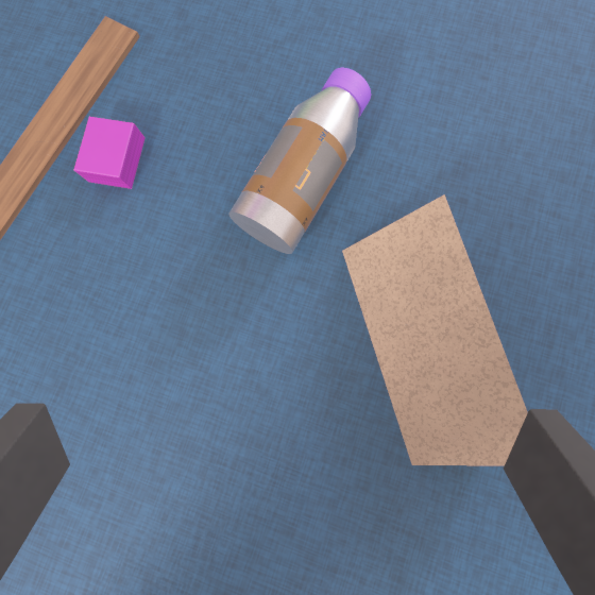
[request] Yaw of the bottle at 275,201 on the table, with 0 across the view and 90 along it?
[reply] 60 deg
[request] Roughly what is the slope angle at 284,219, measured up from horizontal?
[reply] 34 deg
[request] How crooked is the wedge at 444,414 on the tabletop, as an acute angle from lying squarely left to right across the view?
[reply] 74 deg
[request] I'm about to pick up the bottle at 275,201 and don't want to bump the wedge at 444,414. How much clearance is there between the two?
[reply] 30 millimeters
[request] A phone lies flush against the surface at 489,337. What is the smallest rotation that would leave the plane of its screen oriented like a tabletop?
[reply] 46 deg
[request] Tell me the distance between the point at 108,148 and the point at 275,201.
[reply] 128 millimeters
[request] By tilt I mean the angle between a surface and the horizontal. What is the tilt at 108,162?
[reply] 0 deg
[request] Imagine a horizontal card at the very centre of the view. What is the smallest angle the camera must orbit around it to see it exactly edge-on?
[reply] 81 deg
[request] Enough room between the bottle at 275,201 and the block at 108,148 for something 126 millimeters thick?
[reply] No
